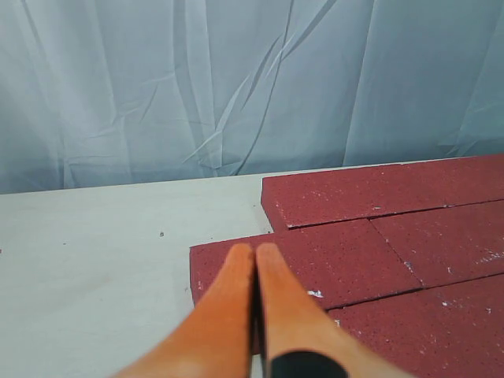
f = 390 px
Depth of the brick seen at (453, 244) from the viewer?
Answer:
around 18.9 inches
Relative to the gripper, how far over to the left or right is the brick seen at (453, 244)?
Answer:
right: 9.7 inches
